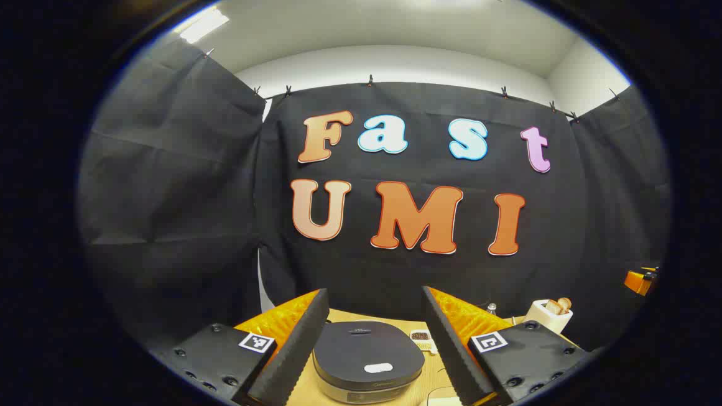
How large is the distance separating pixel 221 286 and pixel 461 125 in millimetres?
1407

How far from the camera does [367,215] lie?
818 mm

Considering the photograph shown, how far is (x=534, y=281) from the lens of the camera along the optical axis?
550 mm

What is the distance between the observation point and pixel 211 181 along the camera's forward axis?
2.412 ft

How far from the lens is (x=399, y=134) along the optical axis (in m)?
0.810

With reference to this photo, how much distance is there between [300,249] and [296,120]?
2.553ft

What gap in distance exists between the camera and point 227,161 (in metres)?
0.833

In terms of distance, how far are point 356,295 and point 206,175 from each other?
932 millimetres

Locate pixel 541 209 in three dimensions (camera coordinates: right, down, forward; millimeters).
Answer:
(759, 25, 584)

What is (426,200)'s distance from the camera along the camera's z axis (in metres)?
0.741

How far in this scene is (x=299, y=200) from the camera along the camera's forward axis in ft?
3.076

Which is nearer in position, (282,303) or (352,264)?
(352,264)

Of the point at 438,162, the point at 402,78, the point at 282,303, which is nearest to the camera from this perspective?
the point at 438,162

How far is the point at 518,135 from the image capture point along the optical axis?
2.097 ft

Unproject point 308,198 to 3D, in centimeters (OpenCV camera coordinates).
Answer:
(-25.1, -2.4, 92.0)

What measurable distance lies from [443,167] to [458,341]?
76.9 centimetres

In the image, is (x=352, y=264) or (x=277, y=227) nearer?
(x=352, y=264)

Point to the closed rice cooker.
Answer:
(368, 359)
